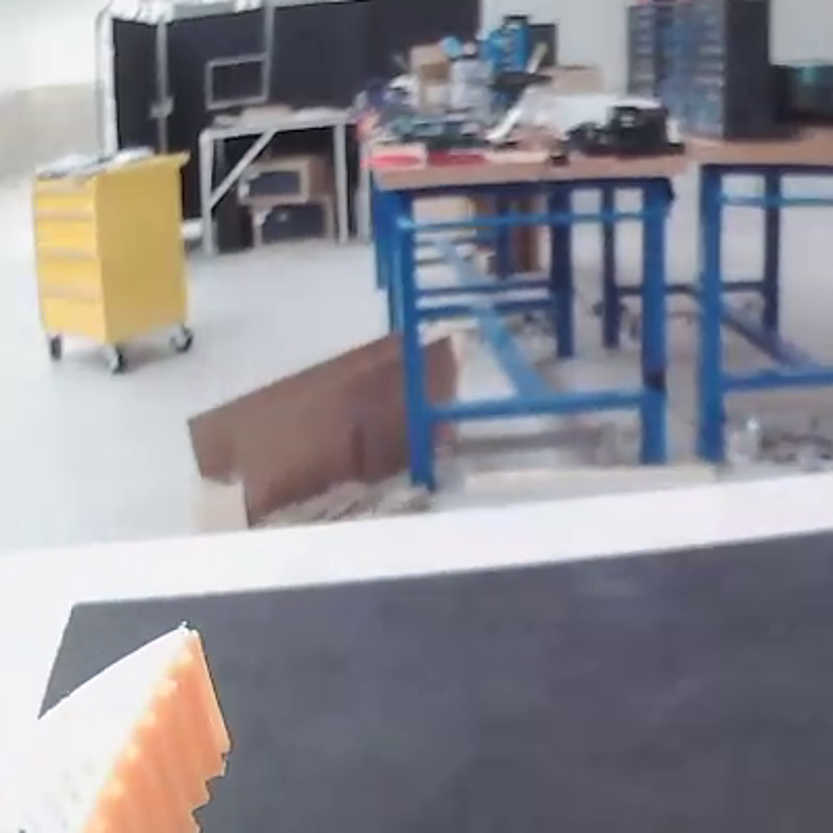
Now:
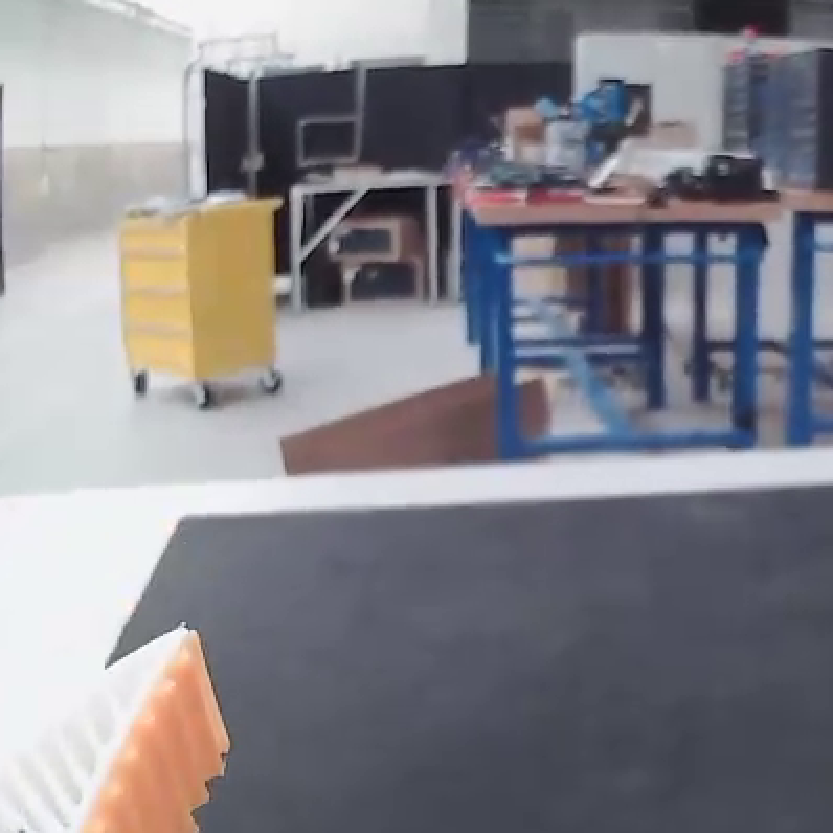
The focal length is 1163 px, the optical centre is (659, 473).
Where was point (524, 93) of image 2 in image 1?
[430, 27]
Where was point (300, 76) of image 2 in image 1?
[208, 17]
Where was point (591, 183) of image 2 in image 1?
[493, 136]
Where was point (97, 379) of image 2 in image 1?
[11, 345]
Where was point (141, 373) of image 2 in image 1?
[55, 337]
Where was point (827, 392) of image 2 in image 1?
[739, 341]
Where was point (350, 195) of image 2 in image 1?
[259, 138]
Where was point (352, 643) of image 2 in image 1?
[248, 781]
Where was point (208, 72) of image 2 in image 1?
[116, 20]
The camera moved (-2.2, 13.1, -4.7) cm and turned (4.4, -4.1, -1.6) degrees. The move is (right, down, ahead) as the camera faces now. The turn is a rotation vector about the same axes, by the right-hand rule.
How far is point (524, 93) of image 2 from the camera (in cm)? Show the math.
Match in image 1: (430, 27)
Lens distortion: too large to triangulate
Depth ≈ 826.7 cm
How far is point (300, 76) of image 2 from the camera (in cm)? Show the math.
Match in image 1: (208, 17)
Lens distortion: too large to triangulate
Depth ≈ 791.6 cm
